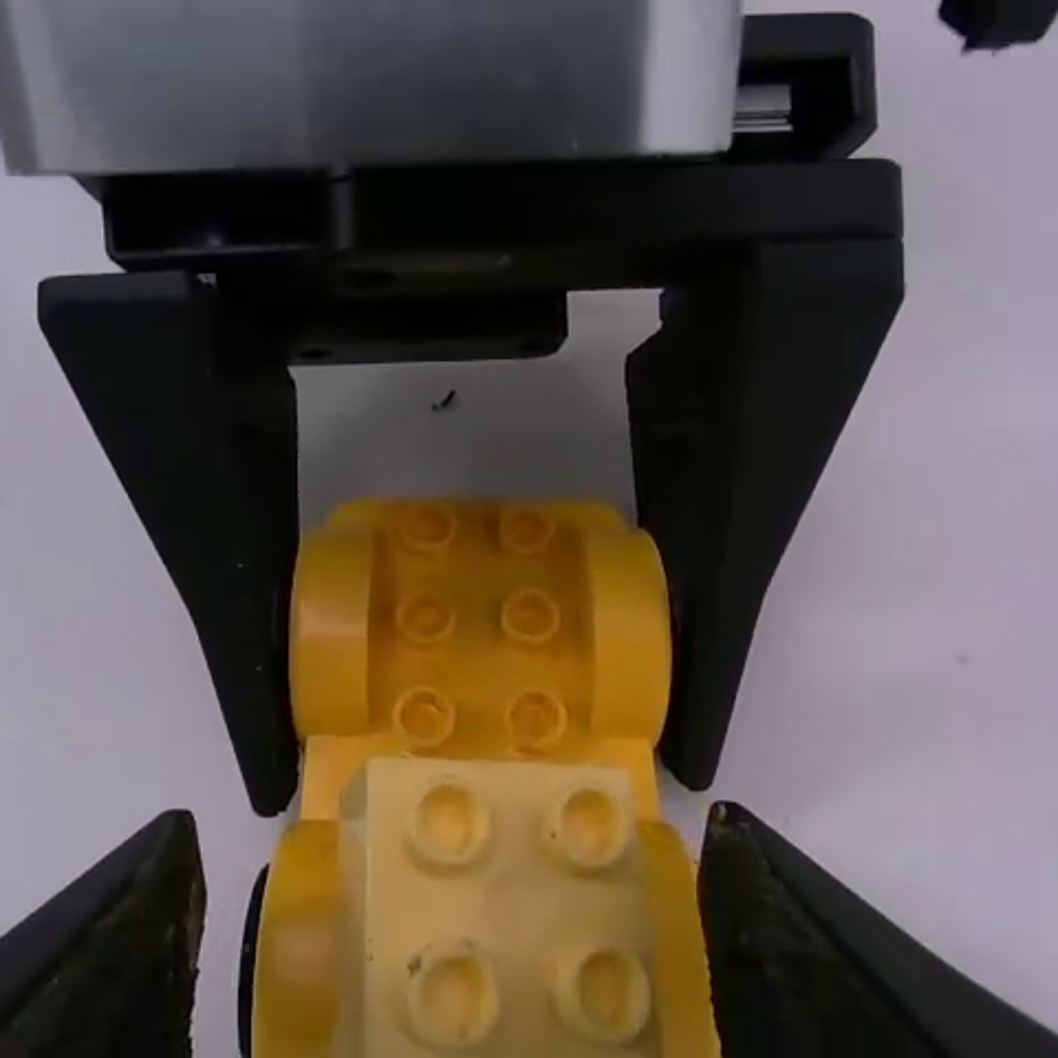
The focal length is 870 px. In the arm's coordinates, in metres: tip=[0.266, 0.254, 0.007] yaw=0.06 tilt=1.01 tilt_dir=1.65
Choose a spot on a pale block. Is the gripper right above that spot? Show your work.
Pale block: pixel (503, 902)
Going straight down, the gripper lands at: (454, 856)
Error right in the image ≈ 0.005 m
Error up in the image ≈ -0.005 m
Image right, in the arm's axes = (cos(yaw), sin(yaw)) = (cos(0.06), sin(0.06)) = (0.998, 0.060)
Image up, in the arm's axes = (-sin(yaw), cos(yaw)) = (-0.060, 0.998)
Move = error right · image right + error up · image up = 0.005 · (0.998, 0.060) + (-0.005) · (-0.060, 0.998) = (0.005, -0.005) m
New position = tip + move = (0.266, 0.254) + (0.005, -0.005) = (0.271, 0.249) m
Length of the move = √(0.005² + (-0.005)²) = 0.007 m
Lined up (within 0.02 m)? 0.007 < 0.02, so yes
